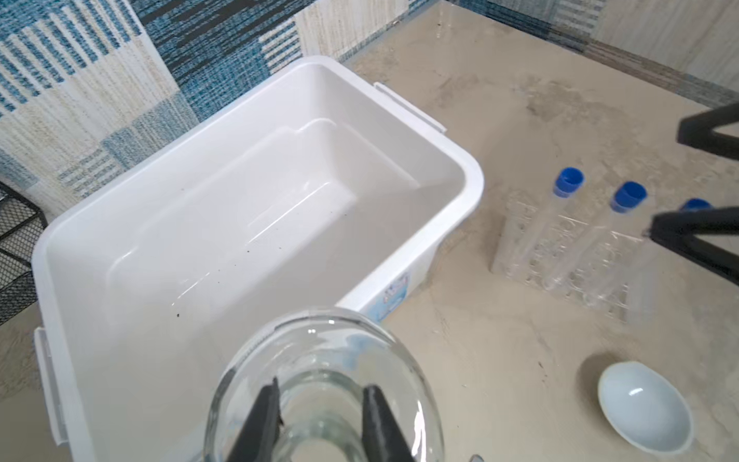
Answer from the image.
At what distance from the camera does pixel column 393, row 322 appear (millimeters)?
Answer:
roughly 400 mm
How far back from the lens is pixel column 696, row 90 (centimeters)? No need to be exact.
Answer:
roughly 57 cm
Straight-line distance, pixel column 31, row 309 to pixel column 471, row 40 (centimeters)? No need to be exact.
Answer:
roughly 79 cm
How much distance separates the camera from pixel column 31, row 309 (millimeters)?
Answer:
roughly 426 mm
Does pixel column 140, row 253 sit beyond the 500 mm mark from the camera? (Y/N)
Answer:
N
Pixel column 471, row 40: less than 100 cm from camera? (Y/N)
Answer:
Y
